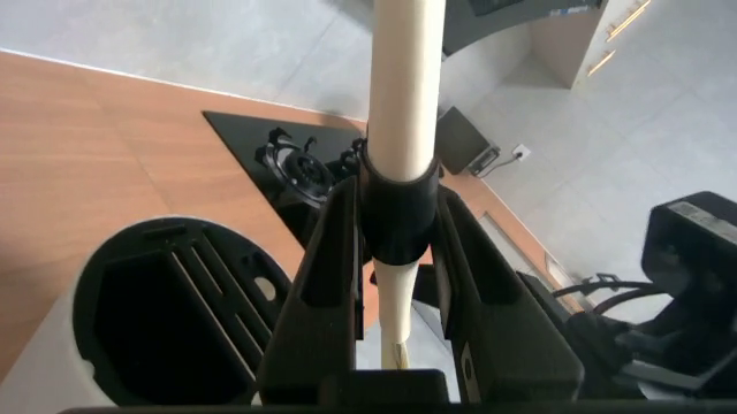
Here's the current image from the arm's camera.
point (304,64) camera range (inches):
40.5
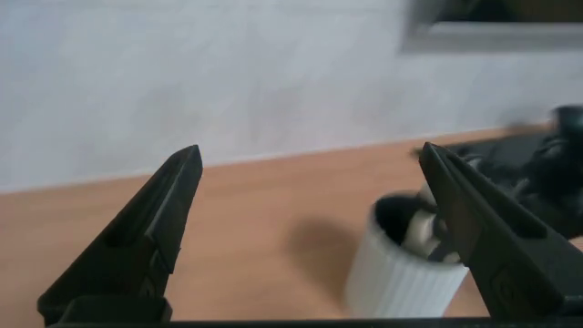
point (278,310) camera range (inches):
19.5
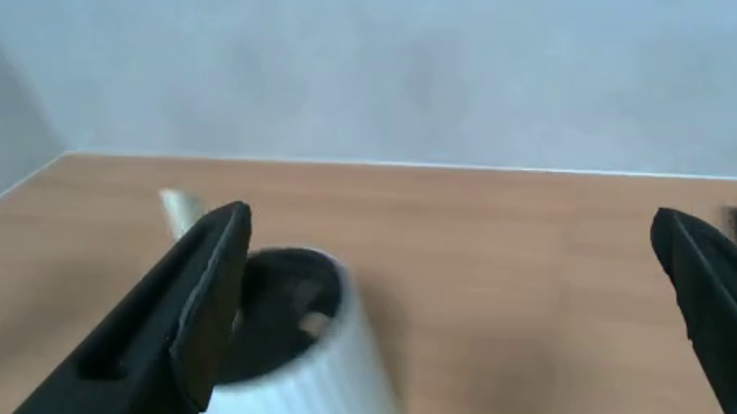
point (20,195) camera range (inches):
46.6
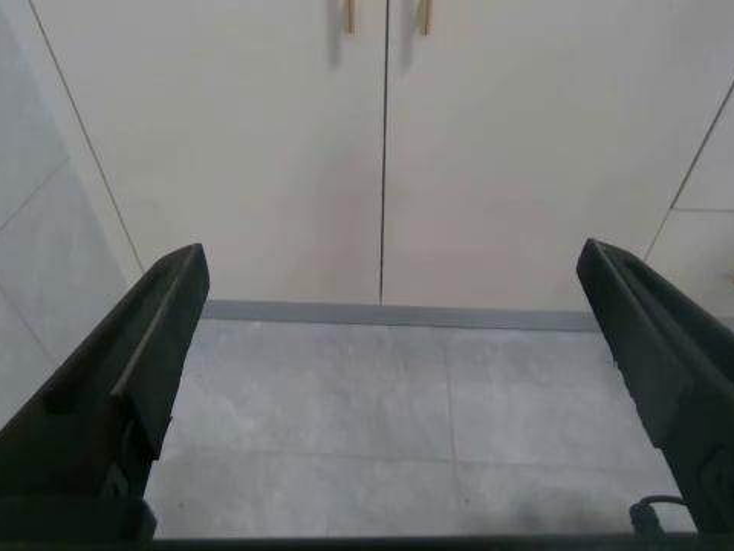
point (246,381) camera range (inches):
36.6
